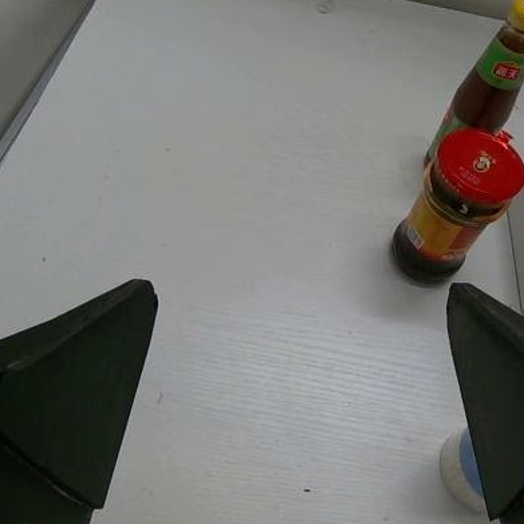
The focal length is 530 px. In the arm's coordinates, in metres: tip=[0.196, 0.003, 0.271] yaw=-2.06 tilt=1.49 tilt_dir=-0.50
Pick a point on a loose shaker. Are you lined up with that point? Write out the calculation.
Loose shaker: at (457, 468)
Going straight down, the gripper lands at: (242, 468)
Gap right in the picture ~ 0.144 m
Gap up in the picture ~ 0.000 m
Picture right, in the arm's axes = (cos(yaw), sin(yaw)) = (cos(-2.06), sin(-2.06)) = (-0.470, -0.883)
Picture up, in the arm's axes = (-sin(yaw), cos(yaw)) = (0.883, -0.470)
Move = gap right * picture right + gap up * picture up = 0.144 * (-0.470, -0.883) + 0.000 * (0.883, -0.470) = (-0.068, -0.127) m
New position = tip + move = (0.196, 0.003) + (-0.068, -0.127) = (0.128, -0.124) m
Length of the move = sqrt((-0.068)**2 + (-0.127)**2) = 0.144 m
Lined up (within 0.02 m)? 0.144 >= 0.02, so no
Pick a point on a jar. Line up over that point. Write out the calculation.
Jar: at (461, 203)
Going straight down, the gripper lands at: (242, 468)
Gap right in the picture ~ 0.131 m
Gap up in the picture ~ 0.155 m
Picture right, in the arm's axes = (cos(yaw), sin(yaw)) = (cos(-2.06), sin(-2.06)) = (-0.470, -0.883)
Picture up, in the arm's axes = (-sin(yaw), cos(yaw)) = (0.883, -0.470)
Move = gap right * picture right + gap up * picture up = 0.131 * (-0.470, -0.883) + 0.155 * (0.883, -0.470) = (0.075, -0.189) m
New position = tip + move = (0.196, 0.003) + (0.075, -0.189) = (0.271, -0.186) m
Length of the move = sqrt(0.075**2 + (-0.189)**2) = 0.203 m
Lined up to begin with (within 0.02 m)? 0.203 >= 0.02, so no
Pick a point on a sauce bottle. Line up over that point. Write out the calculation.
Sauce bottle: at (497, 75)
Going straight down, the gripper lands at: (242, 468)
Gap right in the picture ~ 0.173 m
Gap up in the picture ~ 0.276 m
Picture right, in the arm's axes = (cos(yaw), sin(yaw)) = (cos(-2.06), sin(-2.06)) = (-0.470, -0.883)
Picture up, in the arm's axes = (-sin(yaw), cos(yaw)) = (0.883, -0.470)
Move = gap right * picture right + gap up * picture up = 0.173 * (-0.470, -0.883) + 0.276 * (0.883, -0.470) = (0.162, -0.282) m
New position = tip + move = (0.196, 0.003) + (0.162, -0.282) = (0.358, -0.279) m
Length of the move = sqrt(0.162**2 + (-0.282)**2) = 0.325 m
Lined up to begin with (within 0.02 m)? 0.325 >= 0.02, so no
